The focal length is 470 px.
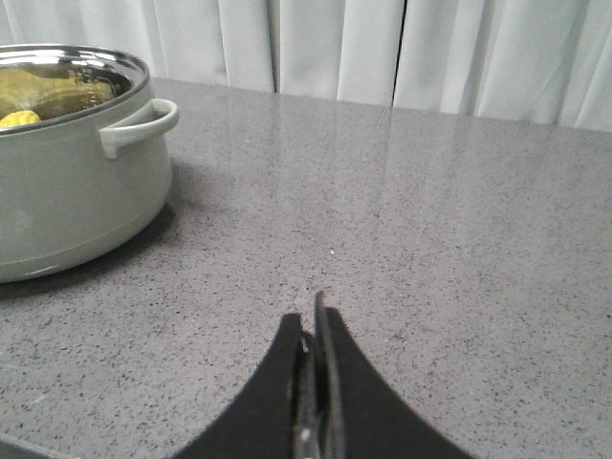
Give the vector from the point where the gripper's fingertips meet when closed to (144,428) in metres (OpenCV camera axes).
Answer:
(-0.097, 0.093, 0.165)

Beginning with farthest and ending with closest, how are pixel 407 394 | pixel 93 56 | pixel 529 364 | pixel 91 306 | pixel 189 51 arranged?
pixel 189 51, pixel 93 56, pixel 91 306, pixel 529 364, pixel 407 394

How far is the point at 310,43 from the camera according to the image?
0.751 metres

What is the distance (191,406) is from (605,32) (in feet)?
2.231

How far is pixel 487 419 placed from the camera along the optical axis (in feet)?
0.958

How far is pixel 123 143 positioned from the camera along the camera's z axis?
355mm

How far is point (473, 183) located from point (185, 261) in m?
0.342

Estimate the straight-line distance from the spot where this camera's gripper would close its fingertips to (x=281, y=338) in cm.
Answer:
2.1

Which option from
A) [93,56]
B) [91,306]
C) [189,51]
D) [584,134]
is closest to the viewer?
[91,306]

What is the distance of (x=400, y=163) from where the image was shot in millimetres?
593

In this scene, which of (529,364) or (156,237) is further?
(156,237)

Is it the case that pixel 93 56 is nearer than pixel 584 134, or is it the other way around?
pixel 93 56

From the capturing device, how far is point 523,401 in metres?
0.304

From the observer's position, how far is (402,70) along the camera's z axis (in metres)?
0.727

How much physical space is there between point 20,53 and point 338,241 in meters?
0.377

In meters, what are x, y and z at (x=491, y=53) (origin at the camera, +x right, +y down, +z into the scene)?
(0.271, -0.239, 0.686)

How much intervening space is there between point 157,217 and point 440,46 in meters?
0.485

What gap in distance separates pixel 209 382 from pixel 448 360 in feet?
0.536

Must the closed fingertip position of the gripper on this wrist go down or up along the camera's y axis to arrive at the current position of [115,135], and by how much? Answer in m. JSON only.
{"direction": "up", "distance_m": 0.093}

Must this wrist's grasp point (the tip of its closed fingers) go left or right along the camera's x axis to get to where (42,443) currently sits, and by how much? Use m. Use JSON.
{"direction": "left", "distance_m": 0.153}

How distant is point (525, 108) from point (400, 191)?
1.023 feet

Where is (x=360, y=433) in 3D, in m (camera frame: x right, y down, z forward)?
(0.008, 0.030, 0.066)

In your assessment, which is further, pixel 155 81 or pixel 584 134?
pixel 155 81

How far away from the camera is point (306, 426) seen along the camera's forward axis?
0.291ft

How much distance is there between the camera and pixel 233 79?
0.815 m

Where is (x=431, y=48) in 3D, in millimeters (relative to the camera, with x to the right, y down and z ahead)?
(190, -252, 701)

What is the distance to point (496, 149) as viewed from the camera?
632 mm
